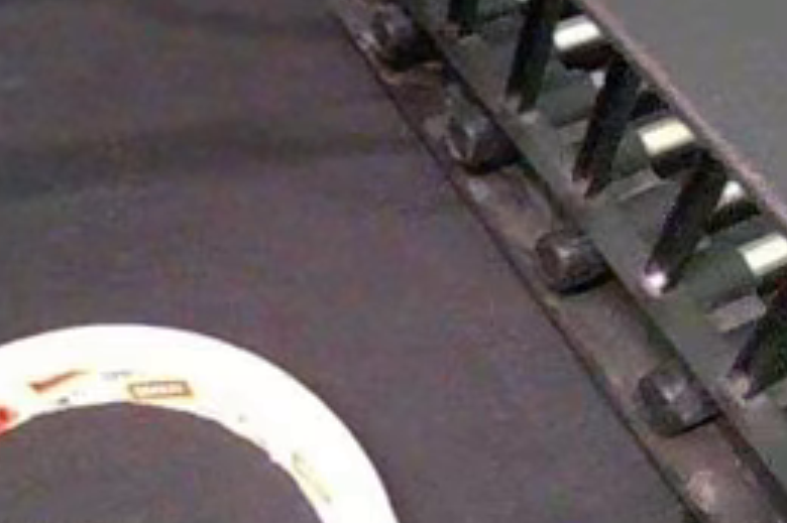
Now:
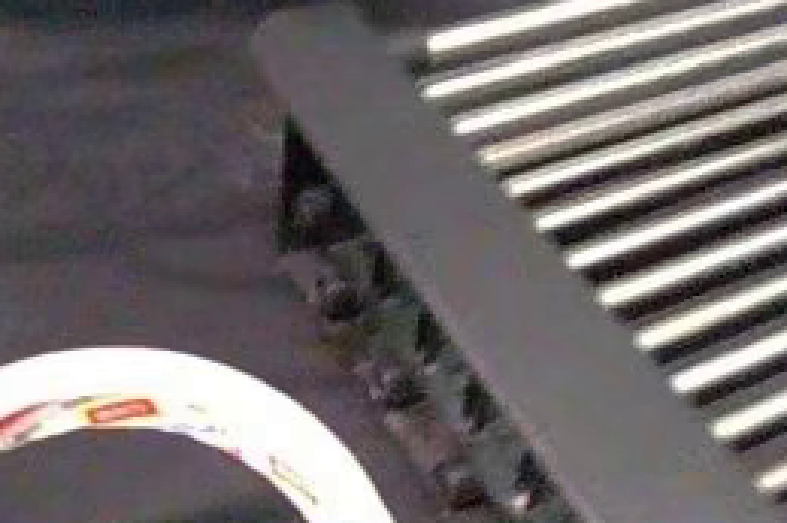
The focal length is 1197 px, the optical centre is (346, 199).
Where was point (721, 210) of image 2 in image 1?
out of view
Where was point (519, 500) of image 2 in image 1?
[656, 279]
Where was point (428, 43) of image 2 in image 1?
out of view
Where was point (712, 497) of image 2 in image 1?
out of view
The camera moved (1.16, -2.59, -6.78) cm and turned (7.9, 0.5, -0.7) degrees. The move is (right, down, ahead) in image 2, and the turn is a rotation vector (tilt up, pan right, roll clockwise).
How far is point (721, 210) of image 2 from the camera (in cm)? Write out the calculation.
Same point in image 1: out of view, so can't triangulate
Depth ~ 35.8 cm
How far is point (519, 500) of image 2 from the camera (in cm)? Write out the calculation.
Same point in image 1: (656, 279)
Lens distortion: small
Corrected for the turn = (656, 279) rotated by (-7.9, -0.5, 0.7) degrees = (649, 451)
Parallax in x = 649 - 519 = 130 px
Pixels from centre = 649 - 346 = 303 px
Depth = (focal length * move right - pixels from centre * move ahead) / parallax = (1197 * 1.16 - 303 * (-6.78)) / 130 = (1388.52 - (-2054.34)) / 130 = 3442.86 / 130 = 26.5 cm
